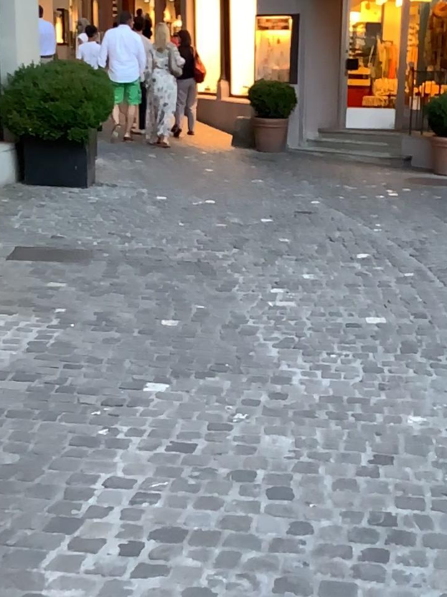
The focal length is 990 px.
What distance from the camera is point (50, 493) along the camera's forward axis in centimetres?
298

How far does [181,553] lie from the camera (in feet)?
8.65

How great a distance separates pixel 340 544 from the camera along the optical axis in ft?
8.85

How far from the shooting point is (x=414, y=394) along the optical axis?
399 centimetres

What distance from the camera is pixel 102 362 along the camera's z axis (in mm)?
4282

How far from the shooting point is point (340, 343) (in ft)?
15.4

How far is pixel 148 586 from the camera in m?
2.47

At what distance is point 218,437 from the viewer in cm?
346
